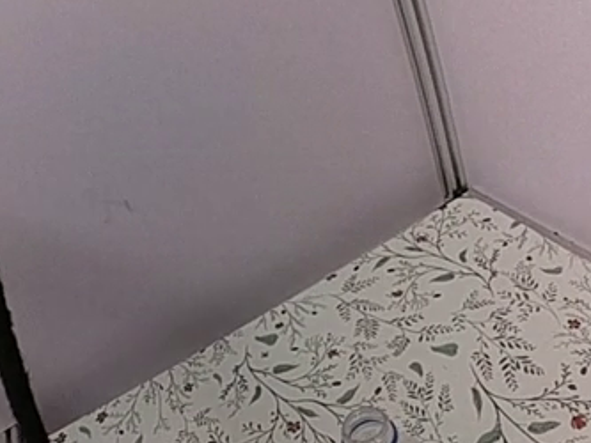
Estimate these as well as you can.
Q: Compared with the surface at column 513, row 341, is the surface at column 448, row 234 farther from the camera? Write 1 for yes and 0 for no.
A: 1
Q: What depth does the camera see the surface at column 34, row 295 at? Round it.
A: About 70 cm
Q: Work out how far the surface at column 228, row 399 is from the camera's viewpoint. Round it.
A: About 67 cm
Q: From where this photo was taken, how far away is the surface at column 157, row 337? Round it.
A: About 79 cm
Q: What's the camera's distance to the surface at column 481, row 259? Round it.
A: About 73 cm
